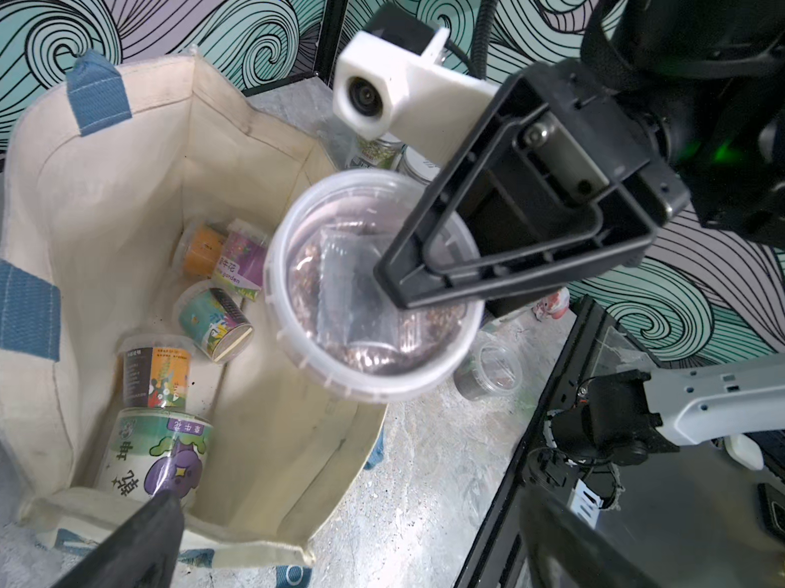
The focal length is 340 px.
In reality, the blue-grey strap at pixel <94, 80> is 3.5 centimetres wide.
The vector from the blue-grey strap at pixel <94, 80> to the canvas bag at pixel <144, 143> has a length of 5.5 centimetres.
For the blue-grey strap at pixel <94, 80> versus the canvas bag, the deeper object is the canvas bag.
